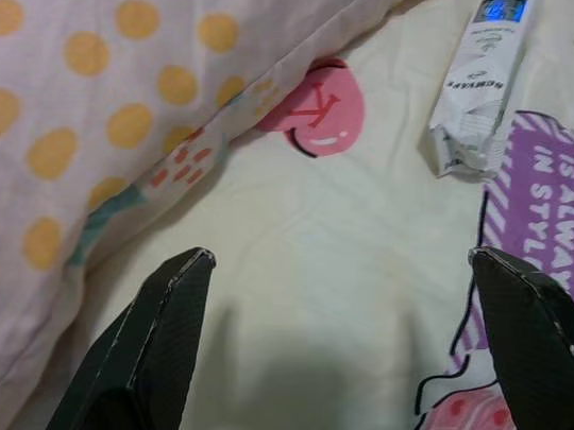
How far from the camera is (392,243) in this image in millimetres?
197

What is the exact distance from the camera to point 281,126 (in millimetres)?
223

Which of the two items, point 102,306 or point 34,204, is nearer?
point 34,204

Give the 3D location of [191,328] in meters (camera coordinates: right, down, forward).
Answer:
(-0.021, 0.025, 0.097)

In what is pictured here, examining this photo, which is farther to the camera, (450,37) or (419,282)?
(450,37)

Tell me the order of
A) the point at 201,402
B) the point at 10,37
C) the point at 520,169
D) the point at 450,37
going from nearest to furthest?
the point at 10,37
the point at 201,402
the point at 520,169
the point at 450,37

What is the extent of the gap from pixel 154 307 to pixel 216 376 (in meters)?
0.11

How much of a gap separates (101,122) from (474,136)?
15.5 centimetres

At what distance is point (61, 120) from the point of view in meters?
0.14

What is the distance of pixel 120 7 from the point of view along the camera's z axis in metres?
0.15

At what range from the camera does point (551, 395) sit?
7.1 centimetres

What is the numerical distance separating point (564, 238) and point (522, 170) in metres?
0.04

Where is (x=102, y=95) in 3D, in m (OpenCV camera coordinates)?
(-0.061, -0.040, 0.147)

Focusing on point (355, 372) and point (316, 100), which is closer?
point (355, 372)

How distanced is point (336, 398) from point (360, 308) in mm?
40

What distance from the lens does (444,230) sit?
20.0 centimetres

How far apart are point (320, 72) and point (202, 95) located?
9.5 cm

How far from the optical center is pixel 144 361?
7.1 centimetres

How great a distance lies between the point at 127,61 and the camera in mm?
151

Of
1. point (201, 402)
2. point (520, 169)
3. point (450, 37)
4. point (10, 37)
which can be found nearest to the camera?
point (10, 37)

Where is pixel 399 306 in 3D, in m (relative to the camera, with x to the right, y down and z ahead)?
(0.050, 0.041, 0.188)

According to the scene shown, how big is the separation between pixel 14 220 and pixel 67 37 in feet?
0.20

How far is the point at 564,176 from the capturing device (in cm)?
21.0
